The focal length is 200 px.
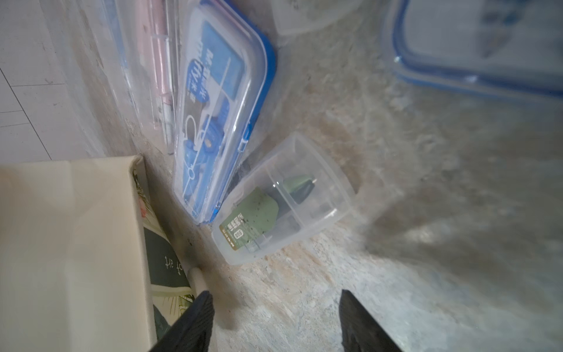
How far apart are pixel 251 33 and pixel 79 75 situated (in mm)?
377

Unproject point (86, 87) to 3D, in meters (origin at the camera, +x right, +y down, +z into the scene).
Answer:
(-0.293, -0.143, 0.309)

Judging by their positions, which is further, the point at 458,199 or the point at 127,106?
the point at 127,106

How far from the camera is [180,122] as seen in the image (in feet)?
0.464

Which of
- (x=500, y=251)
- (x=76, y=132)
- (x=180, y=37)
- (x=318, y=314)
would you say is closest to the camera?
(x=500, y=251)

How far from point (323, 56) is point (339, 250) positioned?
9.1 centimetres

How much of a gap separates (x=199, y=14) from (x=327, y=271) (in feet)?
0.488

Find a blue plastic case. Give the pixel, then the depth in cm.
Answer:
[220, 115], 11.1 cm

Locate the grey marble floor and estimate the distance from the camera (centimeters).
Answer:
(304, 281), 14.6 centimeters

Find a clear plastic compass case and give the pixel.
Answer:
(283, 197)

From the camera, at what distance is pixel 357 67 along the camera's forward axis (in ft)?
0.236

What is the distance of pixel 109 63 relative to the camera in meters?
0.211

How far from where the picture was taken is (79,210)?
0.210m

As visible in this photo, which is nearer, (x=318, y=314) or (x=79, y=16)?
(x=318, y=314)

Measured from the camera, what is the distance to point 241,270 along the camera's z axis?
0.208m

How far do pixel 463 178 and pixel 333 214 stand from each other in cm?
5.3

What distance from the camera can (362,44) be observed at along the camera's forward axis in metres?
0.068

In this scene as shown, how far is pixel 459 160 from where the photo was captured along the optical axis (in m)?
0.065

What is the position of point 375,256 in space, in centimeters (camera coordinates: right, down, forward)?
(5.2, 3.4, 9.9)

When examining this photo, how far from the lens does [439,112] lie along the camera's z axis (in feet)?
0.206
